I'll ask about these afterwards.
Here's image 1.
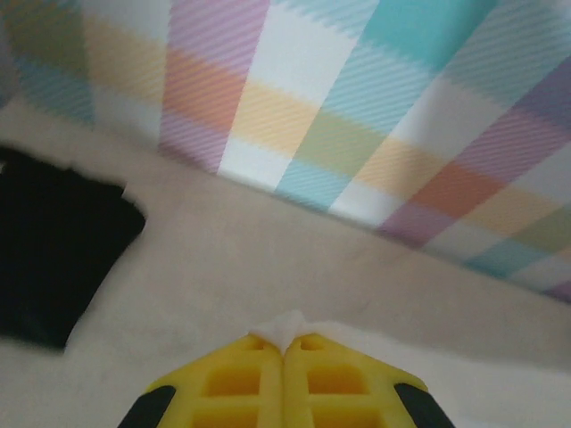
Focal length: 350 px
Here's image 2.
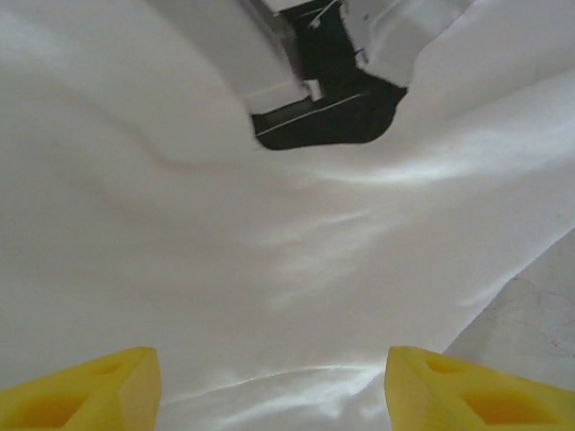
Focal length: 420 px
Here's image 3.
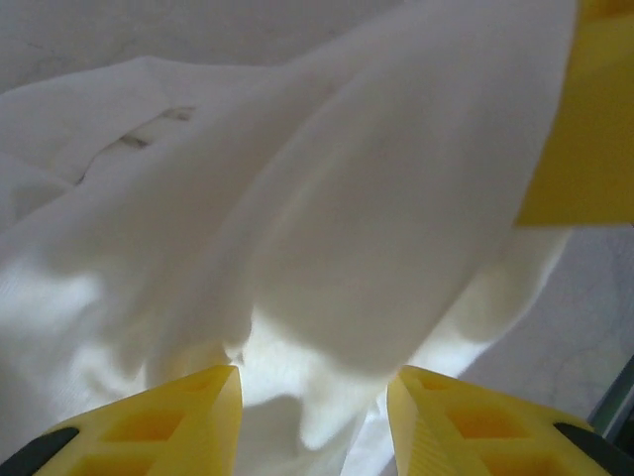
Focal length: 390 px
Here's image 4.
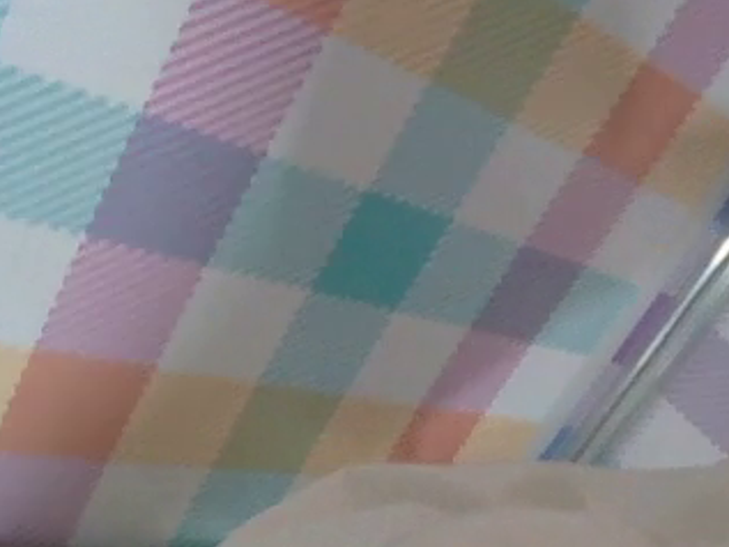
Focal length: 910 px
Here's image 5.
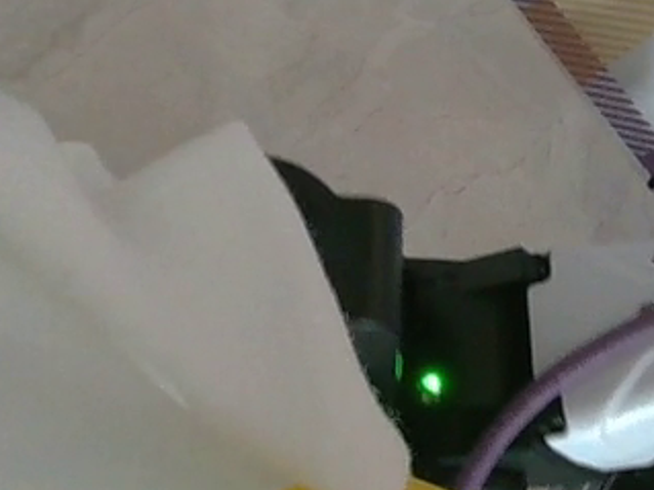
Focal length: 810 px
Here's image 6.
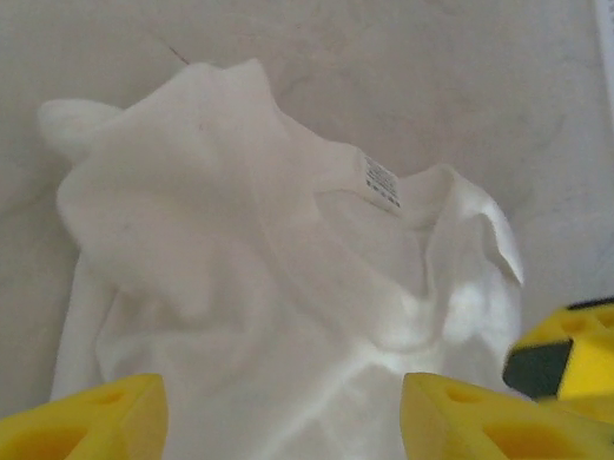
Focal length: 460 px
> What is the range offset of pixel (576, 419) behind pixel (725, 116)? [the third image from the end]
Estimated 6.4 inches.
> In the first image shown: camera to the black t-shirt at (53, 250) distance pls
About 13.3 inches.
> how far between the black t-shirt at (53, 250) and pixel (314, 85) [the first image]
About 12.2 inches, straight-line.
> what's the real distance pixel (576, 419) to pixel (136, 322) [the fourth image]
It comes to 20.2 inches.
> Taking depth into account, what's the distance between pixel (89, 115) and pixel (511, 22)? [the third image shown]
The distance is about 10.2 inches.
